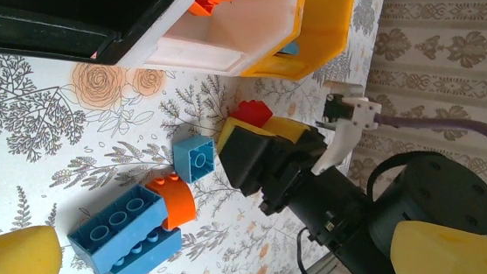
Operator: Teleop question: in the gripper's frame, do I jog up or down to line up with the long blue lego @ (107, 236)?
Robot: down
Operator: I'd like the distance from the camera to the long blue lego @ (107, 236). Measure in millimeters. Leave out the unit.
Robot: 233
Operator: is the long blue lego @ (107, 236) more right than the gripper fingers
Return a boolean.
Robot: False
